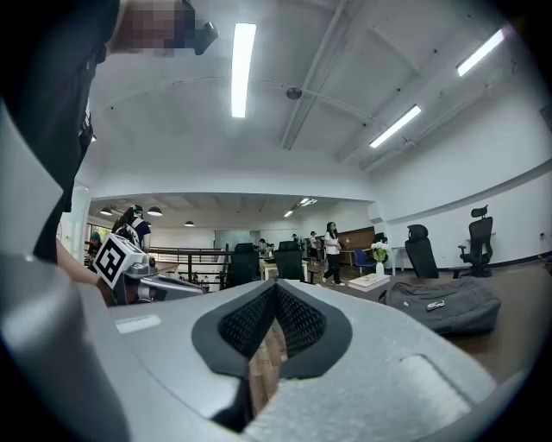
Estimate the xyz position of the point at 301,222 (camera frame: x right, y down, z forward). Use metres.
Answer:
(1.061, 0.218, 5.319)

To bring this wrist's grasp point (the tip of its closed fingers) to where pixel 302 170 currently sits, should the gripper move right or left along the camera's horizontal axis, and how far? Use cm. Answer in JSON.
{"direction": "right", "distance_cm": 62.1}

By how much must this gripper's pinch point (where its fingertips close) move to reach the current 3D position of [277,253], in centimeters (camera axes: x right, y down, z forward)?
(3.1, 52.7, 192.9)

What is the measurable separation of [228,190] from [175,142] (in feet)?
6.086

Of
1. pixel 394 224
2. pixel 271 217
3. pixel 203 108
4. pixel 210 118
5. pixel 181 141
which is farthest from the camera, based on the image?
pixel 271 217

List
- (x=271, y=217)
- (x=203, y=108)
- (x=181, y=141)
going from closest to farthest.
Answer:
(x=203, y=108) → (x=181, y=141) → (x=271, y=217)

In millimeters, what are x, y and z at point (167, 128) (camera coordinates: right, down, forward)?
(-2312, -1903, 1988)

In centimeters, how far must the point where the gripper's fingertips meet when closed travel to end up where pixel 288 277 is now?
202.7

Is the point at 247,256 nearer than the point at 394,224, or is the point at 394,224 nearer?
the point at 247,256

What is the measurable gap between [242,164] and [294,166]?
1160mm

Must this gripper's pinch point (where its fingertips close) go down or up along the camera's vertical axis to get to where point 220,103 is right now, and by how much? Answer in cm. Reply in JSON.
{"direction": "up", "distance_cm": 205.5}

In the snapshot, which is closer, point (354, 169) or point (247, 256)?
point (247, 256)

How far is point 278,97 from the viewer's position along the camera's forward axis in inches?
70.52

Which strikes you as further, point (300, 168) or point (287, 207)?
point (287, 207)

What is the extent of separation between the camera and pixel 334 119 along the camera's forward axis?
2138 mm

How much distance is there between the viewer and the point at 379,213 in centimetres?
308.4

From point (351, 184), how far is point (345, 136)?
4.044 feet

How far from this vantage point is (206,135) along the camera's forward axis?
247.5 centimetres

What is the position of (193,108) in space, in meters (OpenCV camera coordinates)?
(-1.500, -1.986, 1.734)

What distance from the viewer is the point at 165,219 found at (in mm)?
4454

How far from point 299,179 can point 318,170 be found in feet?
2.019

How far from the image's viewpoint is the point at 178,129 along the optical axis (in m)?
2.094

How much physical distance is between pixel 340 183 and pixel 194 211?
5.158m

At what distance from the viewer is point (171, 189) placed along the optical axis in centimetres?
213.0

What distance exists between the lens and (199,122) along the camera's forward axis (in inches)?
81.57

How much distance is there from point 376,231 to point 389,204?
0.893 m

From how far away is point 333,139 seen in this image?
2691mm
